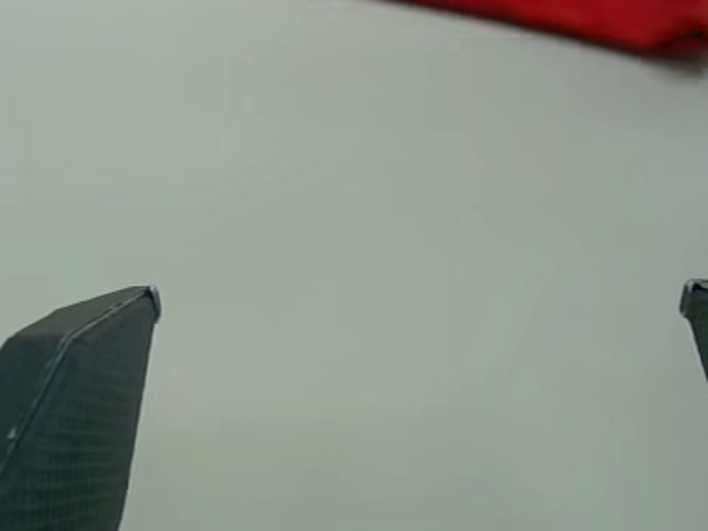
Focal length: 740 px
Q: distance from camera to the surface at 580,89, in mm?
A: It's about 316 mm away.
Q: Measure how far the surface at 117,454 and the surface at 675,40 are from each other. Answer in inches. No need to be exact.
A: I get 14 in.
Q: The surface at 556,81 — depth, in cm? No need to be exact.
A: Looks like 32 cm.
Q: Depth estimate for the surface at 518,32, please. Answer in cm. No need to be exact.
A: 35 cm.
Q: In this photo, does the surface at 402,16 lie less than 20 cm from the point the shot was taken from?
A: No
